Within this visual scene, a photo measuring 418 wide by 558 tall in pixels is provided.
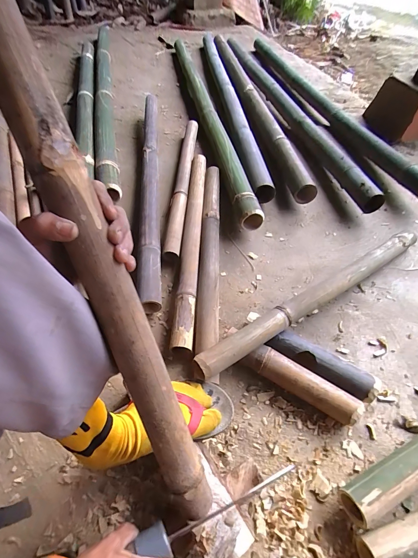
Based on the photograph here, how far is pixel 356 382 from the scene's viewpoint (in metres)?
0.541

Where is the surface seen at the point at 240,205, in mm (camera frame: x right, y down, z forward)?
(82, -194, 776)

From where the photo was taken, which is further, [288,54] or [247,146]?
[288,54]

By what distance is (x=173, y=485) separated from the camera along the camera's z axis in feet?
1.154

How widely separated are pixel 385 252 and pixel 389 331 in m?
0.189

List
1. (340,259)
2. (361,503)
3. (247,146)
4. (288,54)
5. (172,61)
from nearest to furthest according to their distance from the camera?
(361,503), (340,259), (247,146), (288,54), (172,61)

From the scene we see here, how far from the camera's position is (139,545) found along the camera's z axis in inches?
13.36

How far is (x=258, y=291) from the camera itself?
0.713 m

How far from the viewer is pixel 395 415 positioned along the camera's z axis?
555 millimetres

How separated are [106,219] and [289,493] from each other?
51.0cm

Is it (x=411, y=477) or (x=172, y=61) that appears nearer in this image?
(x=411, y=477)

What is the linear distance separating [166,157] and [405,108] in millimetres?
785

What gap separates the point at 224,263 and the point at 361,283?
338 mm

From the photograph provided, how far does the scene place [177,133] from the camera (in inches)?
46.83

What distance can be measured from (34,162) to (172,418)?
0.287 metres

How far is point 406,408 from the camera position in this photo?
56.2 cm

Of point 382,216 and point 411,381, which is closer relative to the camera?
point 411,381

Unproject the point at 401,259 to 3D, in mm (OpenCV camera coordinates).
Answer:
(493, -50, 752)

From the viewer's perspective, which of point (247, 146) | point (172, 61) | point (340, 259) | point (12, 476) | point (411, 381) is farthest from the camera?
point (172, 61)

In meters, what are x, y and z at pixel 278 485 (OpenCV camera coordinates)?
(0.115, 0.342, 0.487)

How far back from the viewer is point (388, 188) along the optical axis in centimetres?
89.5

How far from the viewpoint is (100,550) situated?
1.008ft

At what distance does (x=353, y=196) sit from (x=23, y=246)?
881 millimetres
